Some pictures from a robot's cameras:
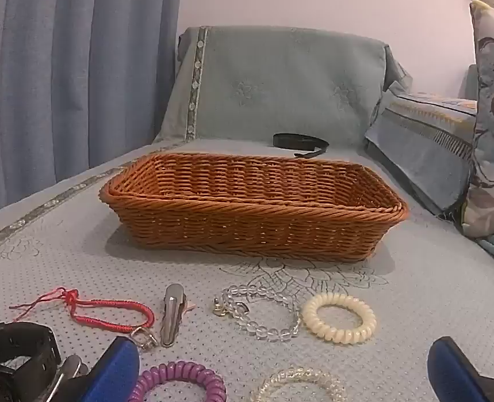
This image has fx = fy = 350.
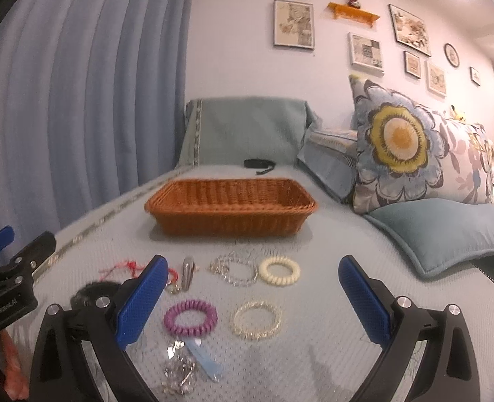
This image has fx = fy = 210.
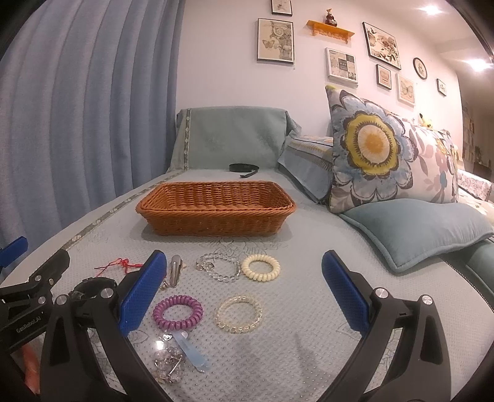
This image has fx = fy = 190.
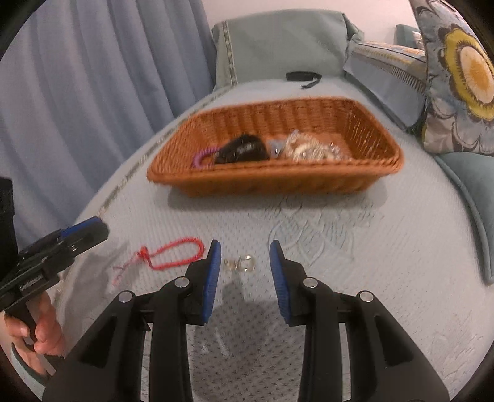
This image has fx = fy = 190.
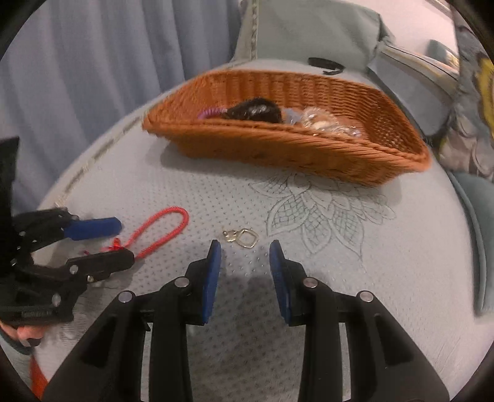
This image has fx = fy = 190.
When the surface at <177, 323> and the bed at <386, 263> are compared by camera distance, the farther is the bed at <386, 263>.
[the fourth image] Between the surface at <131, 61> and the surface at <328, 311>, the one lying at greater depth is the surface at <131, 61>.
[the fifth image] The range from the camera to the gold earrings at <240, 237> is 14.6 centimeters.
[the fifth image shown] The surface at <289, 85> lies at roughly 24.7 centimeters from the camera.
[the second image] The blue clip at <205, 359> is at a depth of 14.3 centimeters.
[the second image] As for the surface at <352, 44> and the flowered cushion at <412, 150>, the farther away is the surface at <352, 44>.
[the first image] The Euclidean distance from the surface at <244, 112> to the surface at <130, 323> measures 110.6 centimeters.
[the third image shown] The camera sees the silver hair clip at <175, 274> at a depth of 23.4 centimeters.
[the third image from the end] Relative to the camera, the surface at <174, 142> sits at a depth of 129.9 centimeters.
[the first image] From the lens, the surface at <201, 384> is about 18.3 centimeters away.
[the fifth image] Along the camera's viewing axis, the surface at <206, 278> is 8.3 centimeters out.
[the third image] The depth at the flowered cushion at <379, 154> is 40.4 centimeters.
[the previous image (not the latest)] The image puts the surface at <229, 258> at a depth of 17.7 centimeters.
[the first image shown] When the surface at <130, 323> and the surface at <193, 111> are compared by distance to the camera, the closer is the surface at <130, 323>.
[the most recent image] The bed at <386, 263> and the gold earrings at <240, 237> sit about 12.6 centimeters from each other.
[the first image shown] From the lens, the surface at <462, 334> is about 23.1 centimeters away.
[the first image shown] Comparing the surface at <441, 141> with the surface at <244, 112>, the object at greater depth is the surface at <244, 112>.
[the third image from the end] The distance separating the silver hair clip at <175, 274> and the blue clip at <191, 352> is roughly 12.0 centimeters.
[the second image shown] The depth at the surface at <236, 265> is 28.3 centimeters.
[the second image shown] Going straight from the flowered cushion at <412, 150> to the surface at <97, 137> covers 100.5 centimeters.
